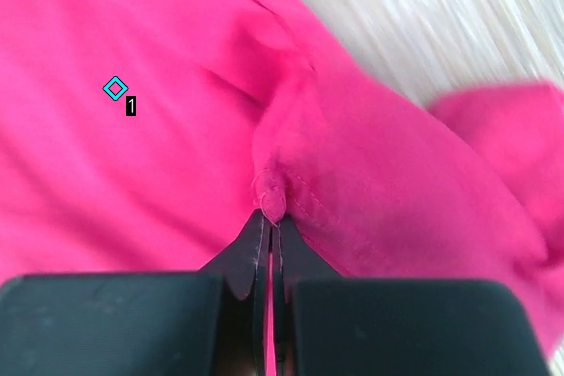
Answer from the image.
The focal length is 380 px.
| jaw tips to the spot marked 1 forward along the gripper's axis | 2.6 inches. |
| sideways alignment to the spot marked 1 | Left 3.0 inches. |
